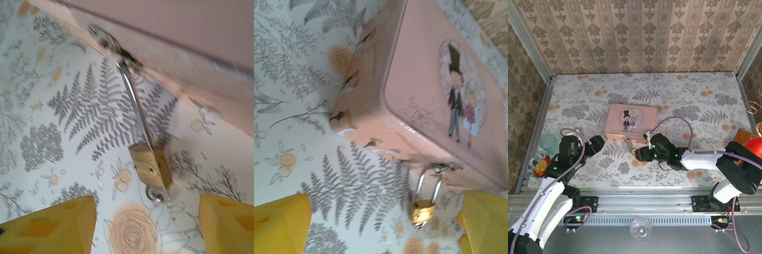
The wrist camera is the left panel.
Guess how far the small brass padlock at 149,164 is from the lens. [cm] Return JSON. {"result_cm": 12.5}
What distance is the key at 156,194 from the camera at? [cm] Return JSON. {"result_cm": 14.1}
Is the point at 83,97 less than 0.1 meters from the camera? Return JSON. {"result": false}
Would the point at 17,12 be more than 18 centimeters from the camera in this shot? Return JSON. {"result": true}
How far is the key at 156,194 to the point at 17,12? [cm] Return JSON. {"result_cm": 38.9}
